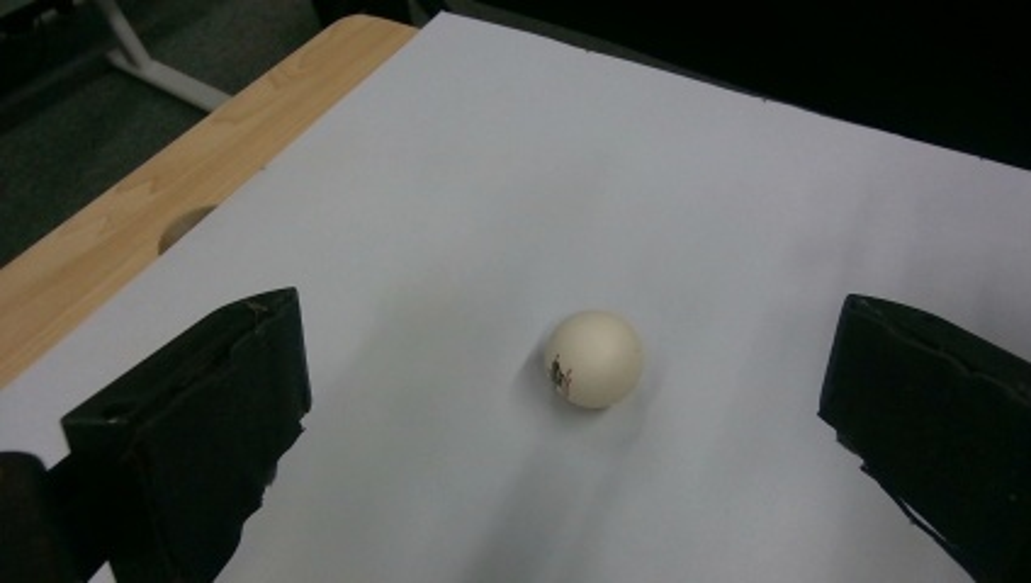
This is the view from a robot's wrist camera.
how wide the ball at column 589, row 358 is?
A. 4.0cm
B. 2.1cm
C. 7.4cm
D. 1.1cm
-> A
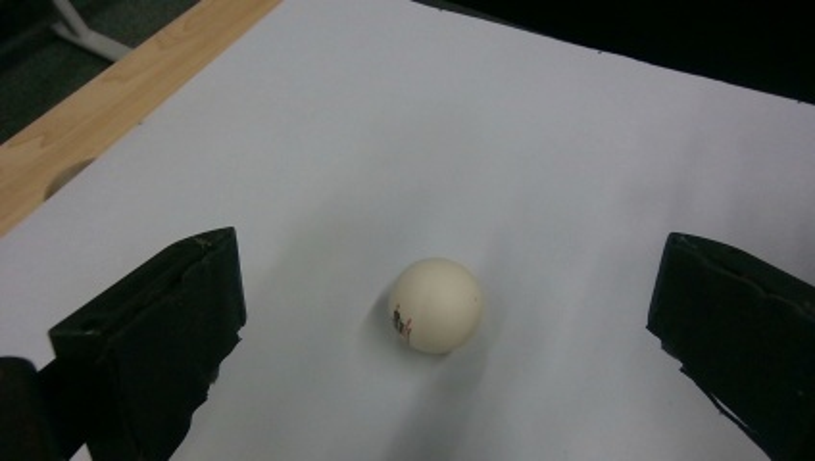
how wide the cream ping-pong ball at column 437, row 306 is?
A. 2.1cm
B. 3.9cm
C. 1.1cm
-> B
